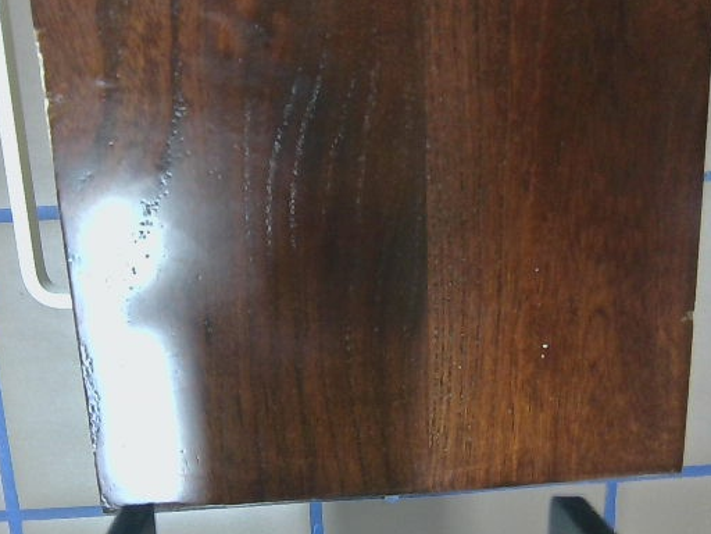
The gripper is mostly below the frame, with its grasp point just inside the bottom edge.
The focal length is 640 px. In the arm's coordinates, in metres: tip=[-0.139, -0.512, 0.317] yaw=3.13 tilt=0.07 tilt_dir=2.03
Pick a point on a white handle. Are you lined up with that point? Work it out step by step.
White handle: pixel (31, 253)
Spot straight below the gripper: (320, 371)
Offset right in the picture ~ -0.145 m
Offset up in the picture ~ 0.046 m
Picture right, in the arm's axes = (cos(yaw), sin(yaw)) = (cos(3.13), sin(3.13)) = (-1.000, 0.012)
Picture up, in the arm's axes = (-sin(yaw), cos(yaw)) = (-0.012, -1.000)
Move = offset right * picture right + offset up * picture up = -0.145 * (-1.000, 0.012) + 0.046 * (-0.012, -1.000) = (0.144, -0.048) m
Goal = tip + move = (-0.139, -0.512) + (0.144, -0.048) = (0.005, -0.560) m
Distance to move = sqrt(0.144**2 + (-0.048)**2) = 0.152 m
Lined up (within 0.02 m)? 0.152 >= 0.02, so no
